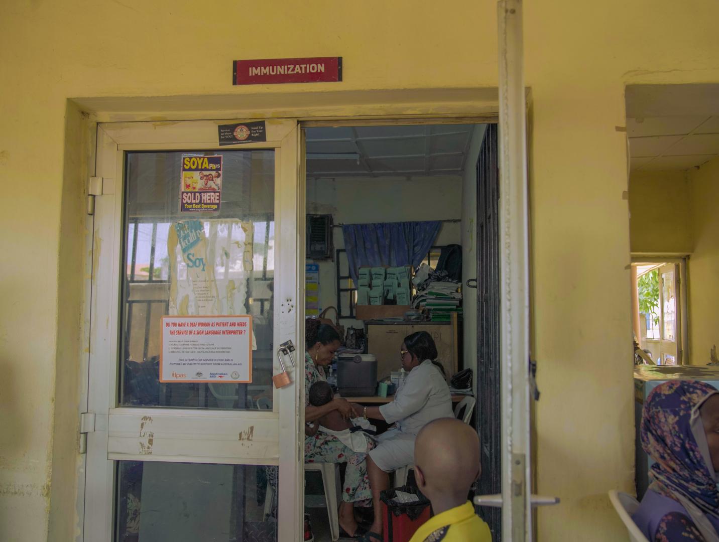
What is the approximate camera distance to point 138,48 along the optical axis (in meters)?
2.22

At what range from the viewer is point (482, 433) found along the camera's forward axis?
3703mm

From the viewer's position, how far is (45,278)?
218 cm

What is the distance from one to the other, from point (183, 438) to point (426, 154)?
14.8 ft

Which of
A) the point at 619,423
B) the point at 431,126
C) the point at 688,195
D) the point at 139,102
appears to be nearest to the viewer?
the point at 619,423

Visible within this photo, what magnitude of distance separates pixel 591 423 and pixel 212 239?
5.66ft

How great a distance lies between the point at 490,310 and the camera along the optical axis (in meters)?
3.15

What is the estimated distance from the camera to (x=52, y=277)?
218 cm

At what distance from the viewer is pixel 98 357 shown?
231 cm

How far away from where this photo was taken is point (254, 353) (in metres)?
2.27

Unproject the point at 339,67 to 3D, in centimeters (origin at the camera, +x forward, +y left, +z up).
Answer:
(210, 8, 82)

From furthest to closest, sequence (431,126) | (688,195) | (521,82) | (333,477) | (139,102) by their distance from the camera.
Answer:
(688,195), (431,126), (333,477), (139,102), (521,82)

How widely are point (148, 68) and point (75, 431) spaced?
1604 mm

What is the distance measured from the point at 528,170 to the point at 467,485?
1.17m

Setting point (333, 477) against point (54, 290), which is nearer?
point (54, 290)

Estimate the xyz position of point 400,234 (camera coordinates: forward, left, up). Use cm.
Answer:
(708, -56, 50)

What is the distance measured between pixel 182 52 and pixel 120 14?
13.4 inches

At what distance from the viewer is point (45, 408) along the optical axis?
2146 millimetres

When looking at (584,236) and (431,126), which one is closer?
(584,236)

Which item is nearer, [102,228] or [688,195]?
[102,228]

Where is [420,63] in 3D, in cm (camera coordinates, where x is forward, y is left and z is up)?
(208, -24, 83)

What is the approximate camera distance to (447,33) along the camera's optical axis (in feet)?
6.82

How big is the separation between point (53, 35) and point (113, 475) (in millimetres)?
1932
